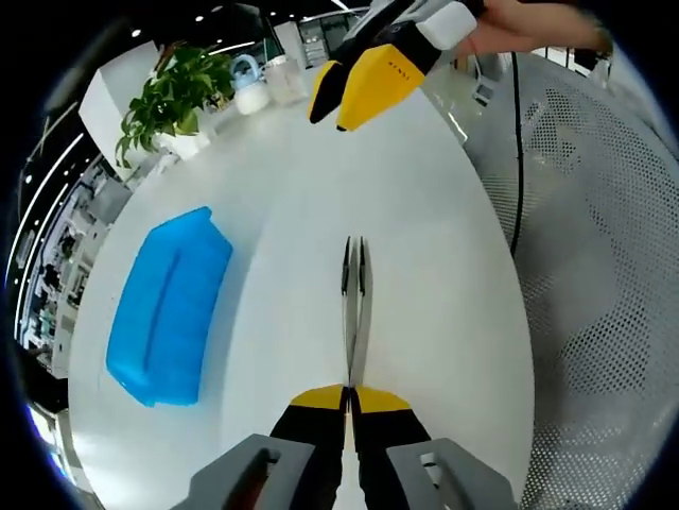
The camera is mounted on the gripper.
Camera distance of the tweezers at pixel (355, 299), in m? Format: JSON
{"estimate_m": 0.150}
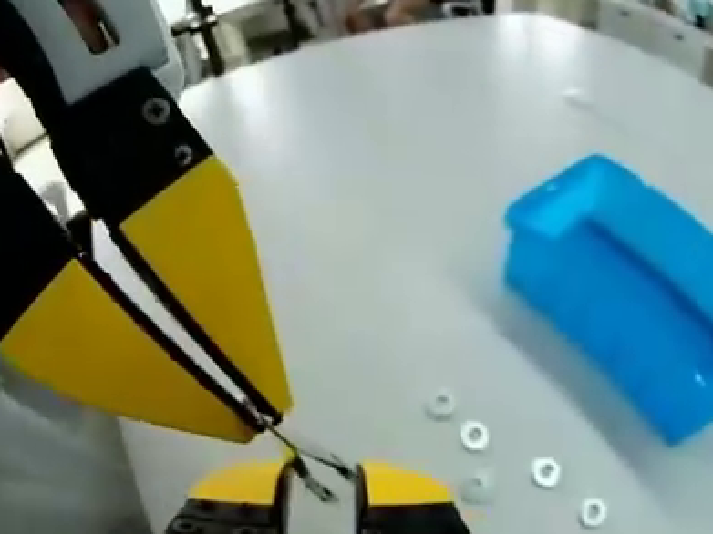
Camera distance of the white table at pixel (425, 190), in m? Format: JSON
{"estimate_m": 0.301}
